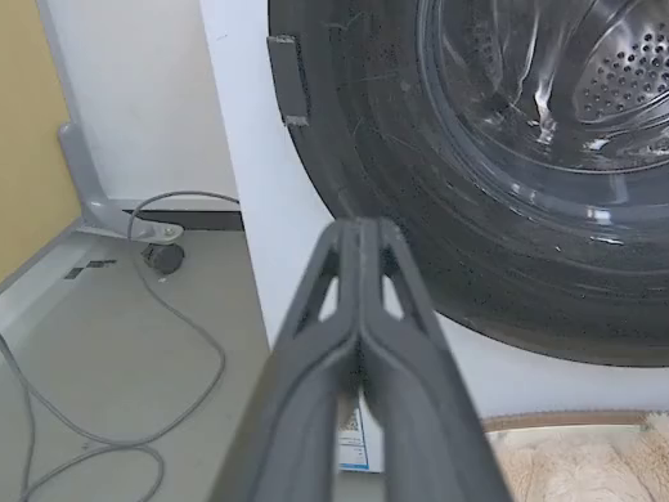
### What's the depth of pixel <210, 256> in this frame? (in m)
1.171

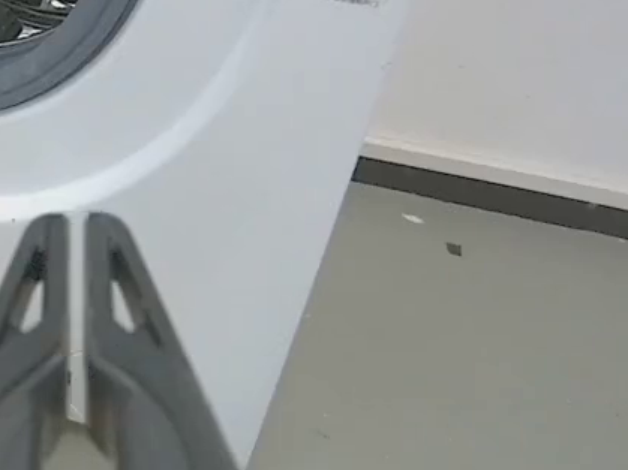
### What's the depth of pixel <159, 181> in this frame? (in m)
0.466

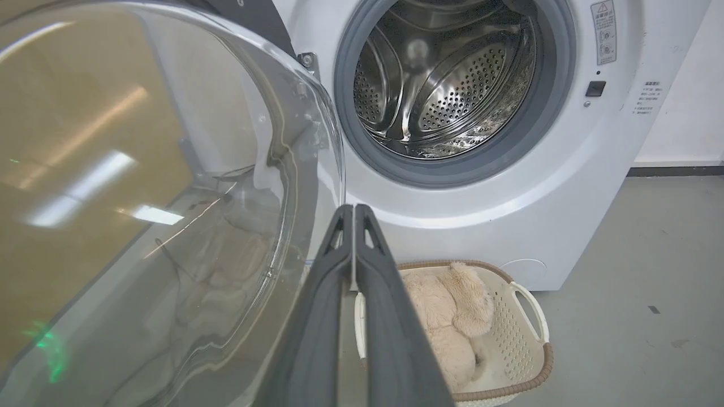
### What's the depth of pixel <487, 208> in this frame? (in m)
0.514

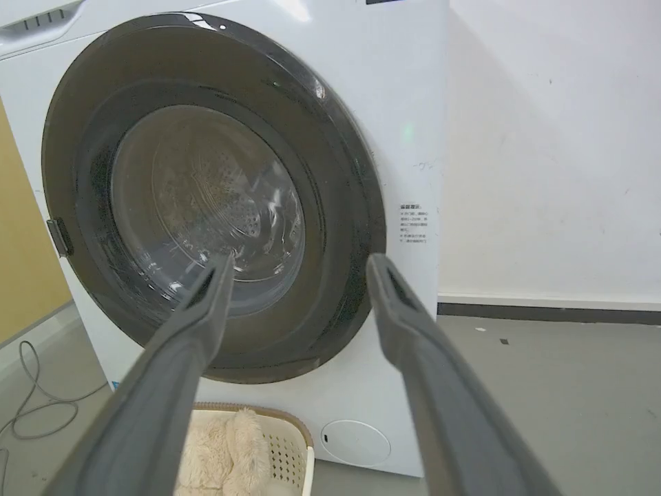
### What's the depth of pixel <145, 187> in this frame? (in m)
0.476

